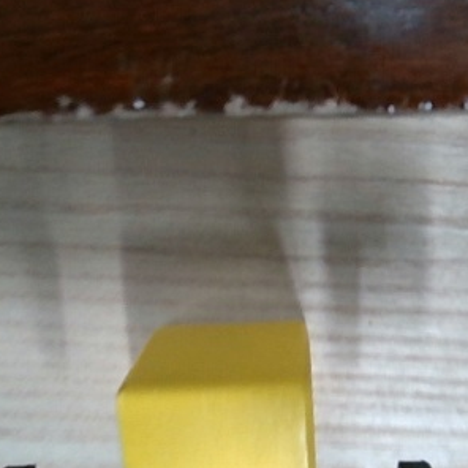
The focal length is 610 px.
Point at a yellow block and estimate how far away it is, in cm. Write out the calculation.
Location: (214, 399)
Opposite edges: (122, 447), (312, 438)
Apparent size = sqrt((312 - 122)**2 + (447 - 438)**2) = 190 px
Physical size ~ 4.8 cm
Distance = focal length * physical size / apparent size = 610 * 4.8 / 190 = 15.4 cm
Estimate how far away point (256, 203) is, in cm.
18.8
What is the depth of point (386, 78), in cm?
9.7
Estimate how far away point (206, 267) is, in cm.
19.3
